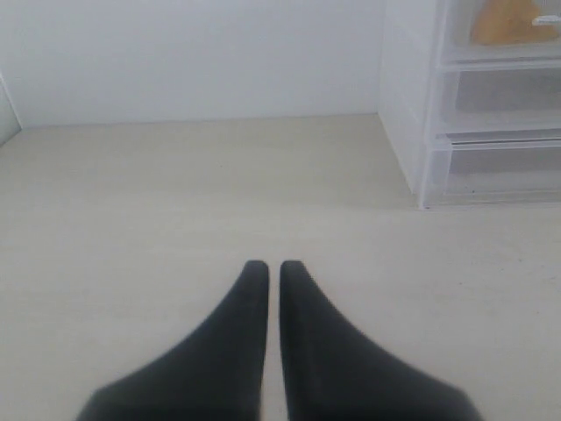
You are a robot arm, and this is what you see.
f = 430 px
Camera-to-surface at (149, 43) range? (in inches) Roughly is fine.
=> The range from the camera to the surface at (149, 43) is 25 inches.
Distance of the surface at (105, 124) relative to the surface at (322, 332)? (in inches) Roughly is fine.
=> The Euclidean distance from the surface at (322, 332) to the surface at (105, 124) measures 28 inches.
The surface at (86, 176) to the surface at (40, 32), how far? (in inches) Roughly is fine.
=> The surface at (86, 176) and the surface at (40, 32) sit about 10 inches from each other.
